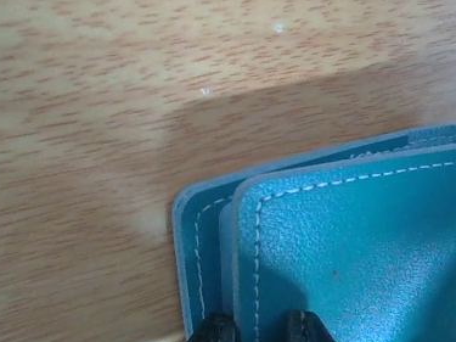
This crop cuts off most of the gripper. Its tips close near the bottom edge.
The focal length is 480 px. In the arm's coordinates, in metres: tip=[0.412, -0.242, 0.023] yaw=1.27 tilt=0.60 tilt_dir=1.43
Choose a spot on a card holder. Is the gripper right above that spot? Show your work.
Card holder: pixel (367, 233)
Where the gripper would land: (260, 338)
Error right in the image ≈ 0.021 m
Error up in the image ≈ 0.020 m
Image right, in the arm's axes = (cos(yaw), sin(yaw)) = (cos(1.27), sin(1.27)) = (0.296, 0.955)
Image up, in the arm's axes = (-sin(yaw), cos(yaw)) = (-0.955, 0.296)
Move = error right * image right + error up * image up = 0.021 * (0.296, 0.955) + 0.020 * (-0.955, 0.296) = (-0.013, 0.026) m
Goal = tip + move = (0.412, -0.242) + (-0.013, 0.026) = (0.399, -0.216) m
Length of the move = sqrt((-0.013)^2 + 0.026^2) = 0.029 m
Lined up (within 0.02 m)? 0.029 >= 0.02, so no
